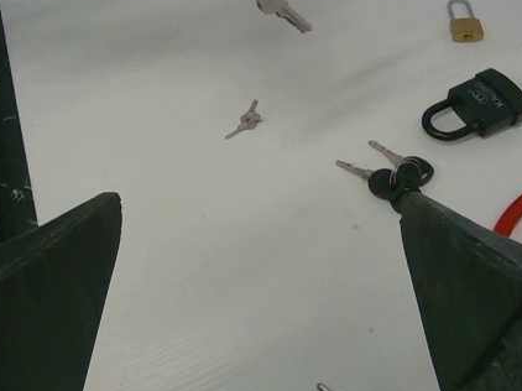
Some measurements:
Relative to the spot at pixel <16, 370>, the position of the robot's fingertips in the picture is higher.
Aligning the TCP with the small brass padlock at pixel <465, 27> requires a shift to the right.
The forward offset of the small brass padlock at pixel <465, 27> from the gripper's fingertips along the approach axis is 336 millimeters.
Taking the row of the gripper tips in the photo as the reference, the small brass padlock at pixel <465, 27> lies above it.
